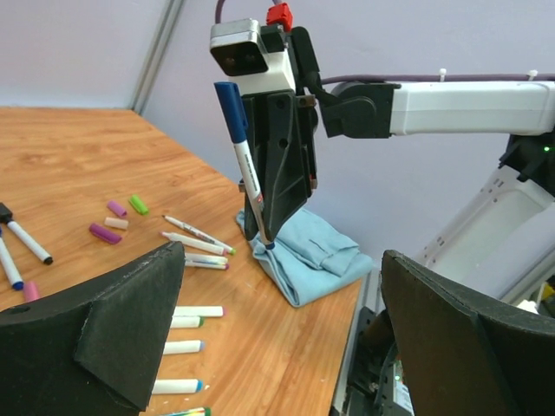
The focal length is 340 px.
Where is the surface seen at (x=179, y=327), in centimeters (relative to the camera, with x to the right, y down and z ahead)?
(-12.2, 13.7, 39.7)

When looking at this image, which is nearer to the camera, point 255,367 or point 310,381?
point 255,367

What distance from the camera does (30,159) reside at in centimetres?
50.9

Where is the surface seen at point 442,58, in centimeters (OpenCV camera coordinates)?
(32.1, -30.7, 67.4)

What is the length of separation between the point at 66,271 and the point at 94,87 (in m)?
0.547

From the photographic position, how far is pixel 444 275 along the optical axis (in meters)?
0.454

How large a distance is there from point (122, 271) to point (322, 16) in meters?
0.772

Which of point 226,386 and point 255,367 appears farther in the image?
point 255,367

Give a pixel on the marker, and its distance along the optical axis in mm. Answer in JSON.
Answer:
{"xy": [250, 185], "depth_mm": 254}

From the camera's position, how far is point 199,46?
82.6cm

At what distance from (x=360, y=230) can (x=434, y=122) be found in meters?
0.486

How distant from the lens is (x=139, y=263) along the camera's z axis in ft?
0.371

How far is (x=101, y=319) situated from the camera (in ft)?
0.274

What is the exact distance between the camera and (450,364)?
0.085 metres

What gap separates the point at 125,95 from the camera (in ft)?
2.833

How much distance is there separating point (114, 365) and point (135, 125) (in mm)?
817

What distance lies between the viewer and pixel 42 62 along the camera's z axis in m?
0.623

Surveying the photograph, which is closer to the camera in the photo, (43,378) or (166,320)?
(43,378)
